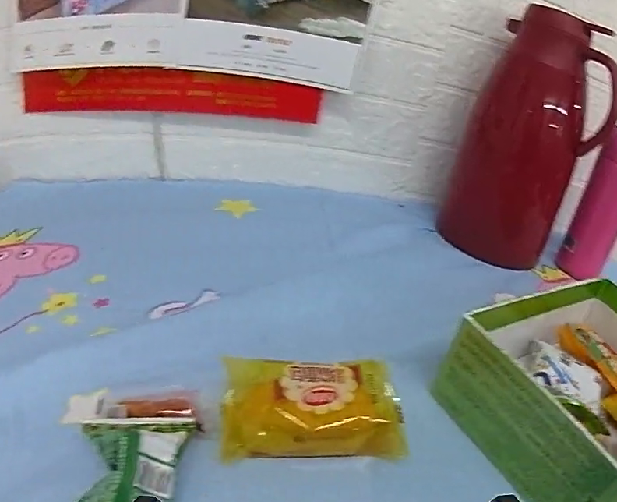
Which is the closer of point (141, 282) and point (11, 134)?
point (141, 282)

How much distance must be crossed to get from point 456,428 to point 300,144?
1.306ft

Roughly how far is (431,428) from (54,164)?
21.39 inches

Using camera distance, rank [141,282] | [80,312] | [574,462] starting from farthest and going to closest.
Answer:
[141,282], [80,312], [574,462]

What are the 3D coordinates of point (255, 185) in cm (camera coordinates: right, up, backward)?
(-6.5, 8.4, -59.9)

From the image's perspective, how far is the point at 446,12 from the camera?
0.508m

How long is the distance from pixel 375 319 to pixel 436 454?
0.445 ft

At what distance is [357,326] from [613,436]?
0.225 m

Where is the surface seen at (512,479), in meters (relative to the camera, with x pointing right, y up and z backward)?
(0.127, -0.135, -0.250)

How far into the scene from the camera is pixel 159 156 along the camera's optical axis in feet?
1.880

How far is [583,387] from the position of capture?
0.291 meters

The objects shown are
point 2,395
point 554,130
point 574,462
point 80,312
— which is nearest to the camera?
point 574,462

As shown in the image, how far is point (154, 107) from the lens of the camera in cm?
53.1

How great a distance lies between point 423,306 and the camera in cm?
41.2

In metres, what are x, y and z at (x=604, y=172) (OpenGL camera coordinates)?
(0.337, 0.112, -0.482)

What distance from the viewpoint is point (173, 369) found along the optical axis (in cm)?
30.2

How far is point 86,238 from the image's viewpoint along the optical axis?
0.442 metres

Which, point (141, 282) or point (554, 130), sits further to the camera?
point (554, 130)

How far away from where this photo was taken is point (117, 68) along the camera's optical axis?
1.644 ft

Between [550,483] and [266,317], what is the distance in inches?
9.20

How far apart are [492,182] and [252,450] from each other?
15.36 inches

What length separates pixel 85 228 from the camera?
46.3cm

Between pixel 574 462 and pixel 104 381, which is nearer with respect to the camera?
pixel 574 462
